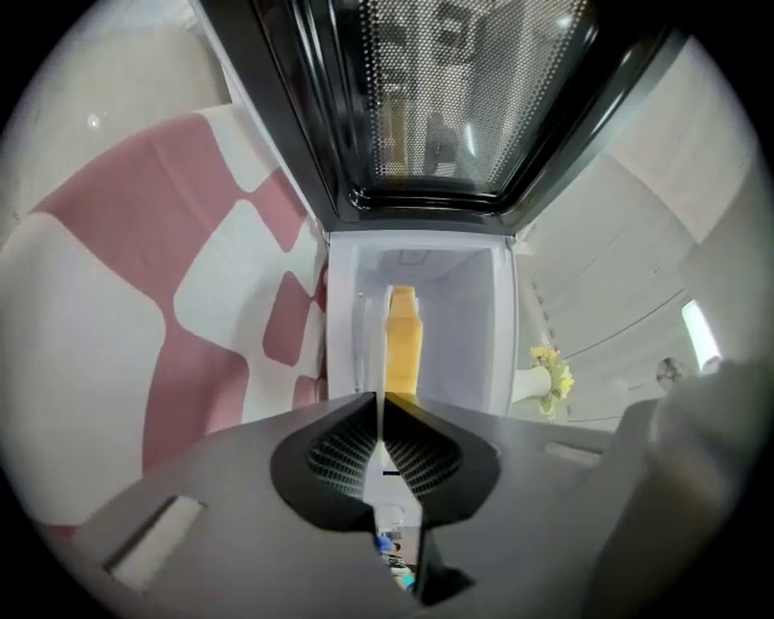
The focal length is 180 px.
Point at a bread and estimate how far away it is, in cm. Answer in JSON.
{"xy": [402, 345], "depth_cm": 11.4}
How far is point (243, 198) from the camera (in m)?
0.089
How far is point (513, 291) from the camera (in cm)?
20.4
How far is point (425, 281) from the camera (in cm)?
45.5
